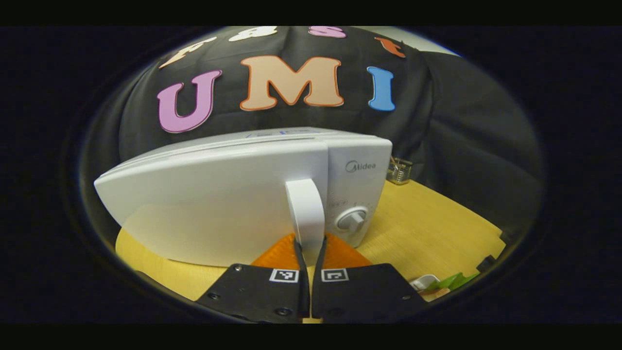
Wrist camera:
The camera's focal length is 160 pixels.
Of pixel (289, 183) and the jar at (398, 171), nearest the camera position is pixel (289, 183).
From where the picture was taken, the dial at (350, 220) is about 16.8cm away.
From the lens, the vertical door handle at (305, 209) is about 10.7cm away.
